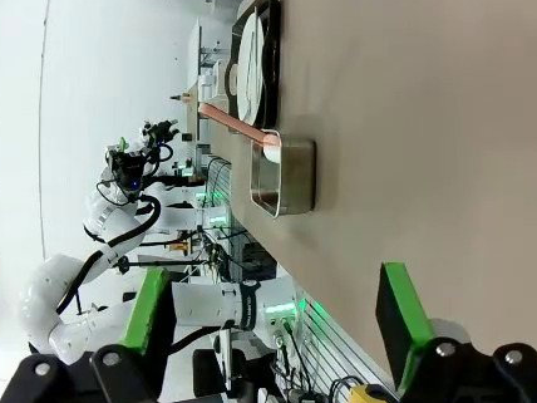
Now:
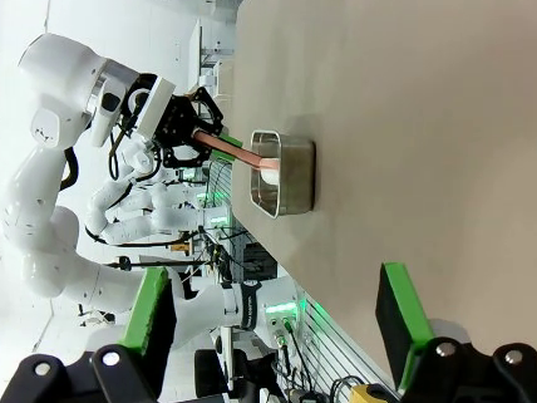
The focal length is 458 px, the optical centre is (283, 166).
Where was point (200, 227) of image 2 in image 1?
[198, 227]
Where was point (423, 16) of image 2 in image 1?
[425, 17]
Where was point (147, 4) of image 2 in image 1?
[147, 3]
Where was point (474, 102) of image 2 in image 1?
[477, 103]
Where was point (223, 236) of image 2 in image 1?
[222, 236]
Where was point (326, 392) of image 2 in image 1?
[325, 392]
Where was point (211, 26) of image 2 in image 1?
[210, 26]
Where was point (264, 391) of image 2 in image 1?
[262, 391]
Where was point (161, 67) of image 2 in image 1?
[160, 66]
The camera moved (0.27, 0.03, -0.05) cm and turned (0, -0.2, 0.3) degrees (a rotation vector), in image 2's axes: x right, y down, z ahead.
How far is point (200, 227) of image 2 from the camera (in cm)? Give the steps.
Same point in image 1: (198, 227)
Lens distortion: small
Without the rotation = (198, 227) rotated by (0, 0.2, -0.3) degrees = (200, 227)
Parallax in x = 200 − 200 = 0 px, too small to triangulate
Estimated depth ≈ 236.9 cm
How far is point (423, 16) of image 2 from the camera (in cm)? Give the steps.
Same point in image 1: (425, 17)
Lens distortion: too large to triangulate
Estimated depth ≈ 38.8 cm
